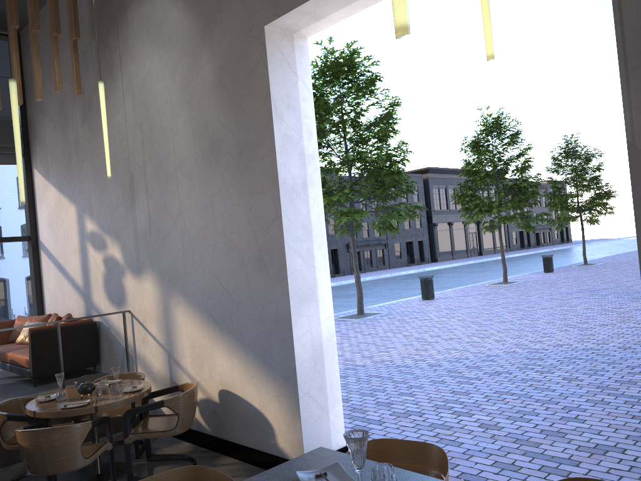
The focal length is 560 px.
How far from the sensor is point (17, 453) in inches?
227

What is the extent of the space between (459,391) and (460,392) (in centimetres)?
4

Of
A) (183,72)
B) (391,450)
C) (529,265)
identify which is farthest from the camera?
(529,265)

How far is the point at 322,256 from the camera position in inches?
194

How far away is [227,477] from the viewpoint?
90.9 inches

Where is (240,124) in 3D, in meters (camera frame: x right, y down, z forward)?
(-0.72, -1.04, 4.97)

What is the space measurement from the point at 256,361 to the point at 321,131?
1051cm

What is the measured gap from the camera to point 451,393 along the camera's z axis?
7007mm

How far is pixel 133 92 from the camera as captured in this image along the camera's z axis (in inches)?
251

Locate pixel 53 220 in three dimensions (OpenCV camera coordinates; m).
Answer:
(-4.08, -0.30, 8.48)

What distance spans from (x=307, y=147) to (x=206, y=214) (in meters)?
1.28

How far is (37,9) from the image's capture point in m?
6.55

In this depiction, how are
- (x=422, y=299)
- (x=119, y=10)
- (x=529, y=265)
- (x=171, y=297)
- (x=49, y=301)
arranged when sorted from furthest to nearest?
(x=529, y=265) > (x=422, y=299) > (x=49, y=301) > (x=119, y=10) > (x=171, y=297)

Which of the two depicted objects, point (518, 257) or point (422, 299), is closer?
point (422, 299)

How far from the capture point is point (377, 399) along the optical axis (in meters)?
7.06

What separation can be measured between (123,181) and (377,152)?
9.23 metres

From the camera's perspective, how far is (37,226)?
9.03m

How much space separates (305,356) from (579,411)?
10.5ft

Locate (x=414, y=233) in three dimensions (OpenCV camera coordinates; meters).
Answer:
(7.53, -0.58, 44.68)

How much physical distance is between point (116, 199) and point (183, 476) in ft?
16.9

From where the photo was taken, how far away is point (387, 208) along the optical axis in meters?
15.3

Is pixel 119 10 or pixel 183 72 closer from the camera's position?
pixel 183 72

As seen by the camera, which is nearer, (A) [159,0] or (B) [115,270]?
(A) [159,0]
